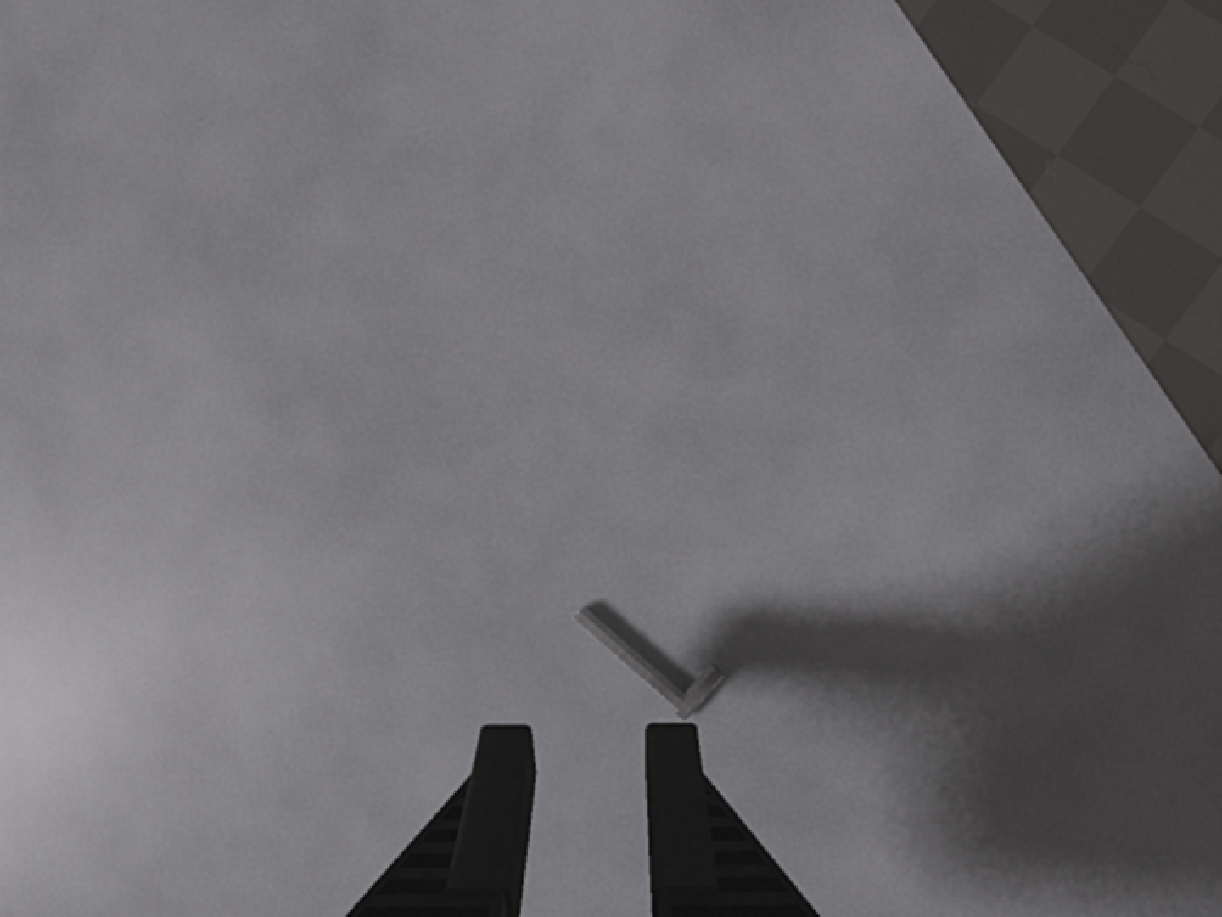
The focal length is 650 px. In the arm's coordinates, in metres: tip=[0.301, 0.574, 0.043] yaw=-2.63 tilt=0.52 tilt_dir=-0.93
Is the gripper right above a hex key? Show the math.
Hex key: at (647, 669)
Going straight down, the gripper lands at: (604, 696)
Error right in the picture ≈ 0.010 m
Error up in the picture ≈ 0.007 m
Picture right, in the arm's axes = (cos(yaw), sin(yaw)) = (cos(-2.63), sin(-2.63)) = (-0.872, -0.490)
Picture up, in the arm's axes = (-sin(yaw), cos(yaw)) = (0.490, -0.872)
Move = error right * picture right + error up * picture up = 0.010 * (-0.872, -0.490) + 0.007 * (0.490, -0.872) = (-0.005, -0.011) m
Target = tip + move = (0.301, 0.574) + (-0.005, -0.011) = (0.296, 0.563) m
Length of the move = sqrt((-0.005)^2 + (-0.011)^2) = 0.012 m
Lined up (within 0.02 m)? 0.012 < 0.02, so yes
